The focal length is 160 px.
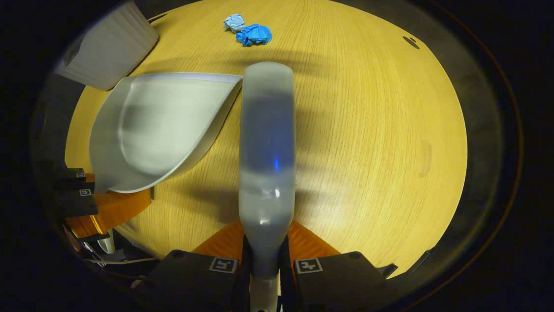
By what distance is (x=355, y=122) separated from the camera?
20.6 centimetres

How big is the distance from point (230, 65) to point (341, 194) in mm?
270

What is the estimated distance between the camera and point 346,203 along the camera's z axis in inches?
7.84

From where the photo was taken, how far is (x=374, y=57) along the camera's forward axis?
0.21 m

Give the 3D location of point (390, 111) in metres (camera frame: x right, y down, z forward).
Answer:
(0.199, -0.084, 0.209)

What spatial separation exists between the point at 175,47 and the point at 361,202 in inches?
17.84

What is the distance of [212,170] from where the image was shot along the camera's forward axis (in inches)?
7.54

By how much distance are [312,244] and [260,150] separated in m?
0.09

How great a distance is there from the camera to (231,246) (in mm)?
89

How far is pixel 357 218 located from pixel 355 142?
0.424 ft

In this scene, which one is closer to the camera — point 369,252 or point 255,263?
point 255,263

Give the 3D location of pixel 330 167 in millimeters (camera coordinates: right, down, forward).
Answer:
(71, 17, 199)

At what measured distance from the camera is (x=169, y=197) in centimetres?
18.5

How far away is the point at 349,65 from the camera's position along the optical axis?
211mm

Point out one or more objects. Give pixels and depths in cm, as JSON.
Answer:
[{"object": "broom", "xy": [266, 139], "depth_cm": 10.0}, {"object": "bench", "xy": [366, 119], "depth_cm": 20.7}]

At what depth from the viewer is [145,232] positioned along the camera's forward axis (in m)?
0.18

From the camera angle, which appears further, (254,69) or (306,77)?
(306,77)

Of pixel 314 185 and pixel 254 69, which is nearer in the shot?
pixel 254 69
